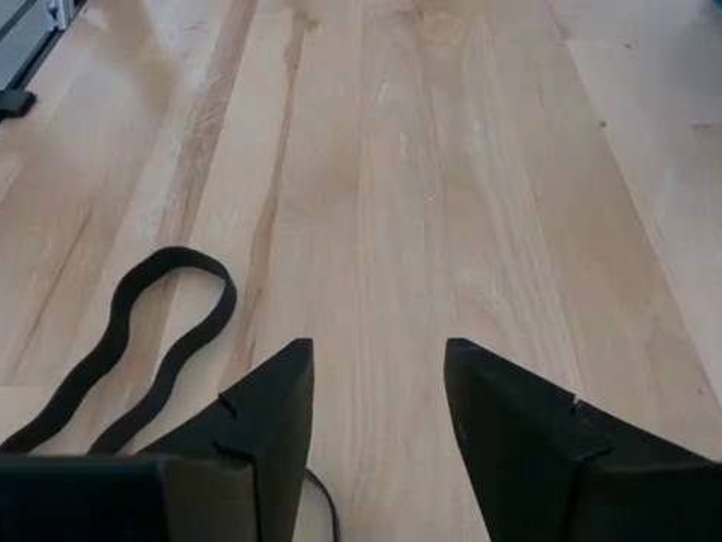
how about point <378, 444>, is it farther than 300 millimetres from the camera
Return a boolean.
false
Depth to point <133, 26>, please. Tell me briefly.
425 millimetres.
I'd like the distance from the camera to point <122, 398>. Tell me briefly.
Roughly 210 millimetres.
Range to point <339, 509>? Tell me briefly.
Roughly 178 millimetres.
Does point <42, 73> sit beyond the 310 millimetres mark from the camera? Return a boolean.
true
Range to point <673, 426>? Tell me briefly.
186 millimetres.
